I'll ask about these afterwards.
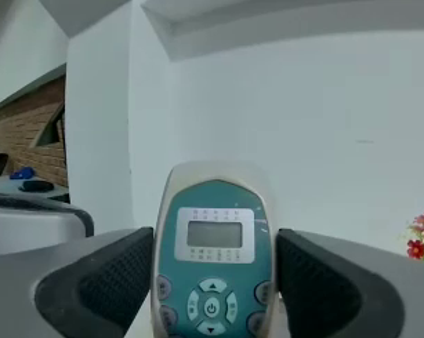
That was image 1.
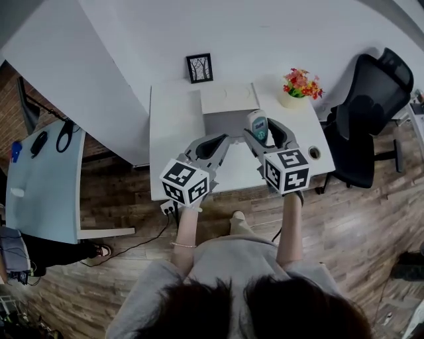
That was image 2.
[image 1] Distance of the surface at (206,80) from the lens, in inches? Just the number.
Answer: 24.4
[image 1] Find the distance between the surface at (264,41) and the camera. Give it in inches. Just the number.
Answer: 20.5
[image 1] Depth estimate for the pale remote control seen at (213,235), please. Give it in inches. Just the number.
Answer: 3.6
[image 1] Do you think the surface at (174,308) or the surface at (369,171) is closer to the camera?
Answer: surface at (174,308)
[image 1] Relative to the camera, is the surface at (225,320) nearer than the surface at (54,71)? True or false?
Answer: true
